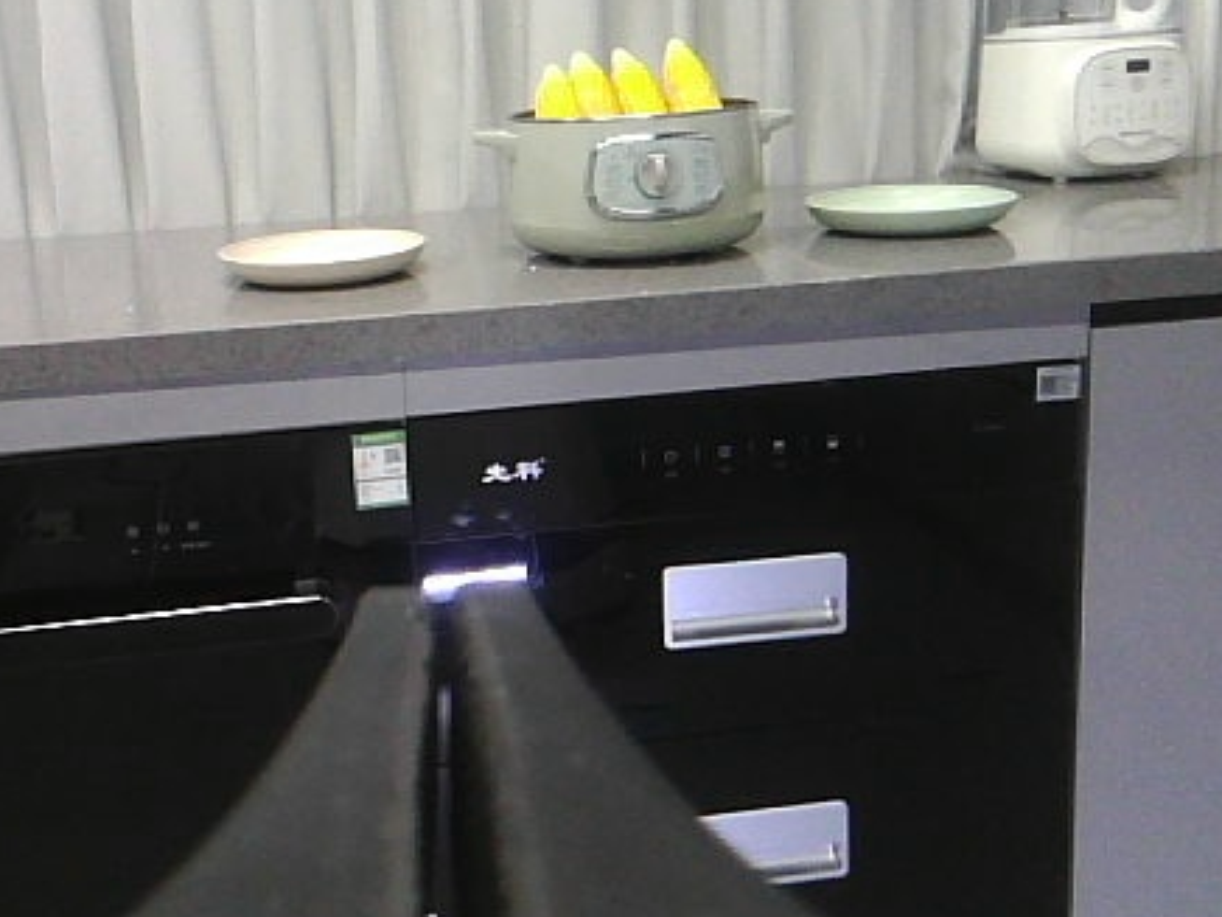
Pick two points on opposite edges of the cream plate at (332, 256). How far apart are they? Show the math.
Real size ≈ 17.0 cm
Endpoints: (228, 265), (418, 250)
Size in pixels = sqrt((418 - 228)^2 + (265 - 250)^2) = 191 px
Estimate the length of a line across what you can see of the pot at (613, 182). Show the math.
Real size ≈ 24.8 cm
Endpoints: (509, 190), (761, 173)
Size in pixels = sqrt((761 - 509)^2 + (190 - 173)^2) = 253 px
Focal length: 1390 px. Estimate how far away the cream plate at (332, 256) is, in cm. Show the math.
Distance = focal length * real size / size in pixels = 1390 * 17.0 / 191 = 123.7 cm
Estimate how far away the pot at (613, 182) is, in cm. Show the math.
Distance = focal length * real size / size in pixels = 1390 * 24.8 / 253 = 136.3 cm
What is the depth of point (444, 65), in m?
1.696
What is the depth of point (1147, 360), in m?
1.214
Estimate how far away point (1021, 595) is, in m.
1.238
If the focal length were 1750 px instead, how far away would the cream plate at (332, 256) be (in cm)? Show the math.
Distance = focal length * real size / size in pixels = 1750 * 17.0 / 191 = 155.8 cm
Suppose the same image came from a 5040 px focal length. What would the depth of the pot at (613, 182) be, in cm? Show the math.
Distance = focal length * real size / size in pixels = 5040 * 24.8 / 253 = 494.0 cm
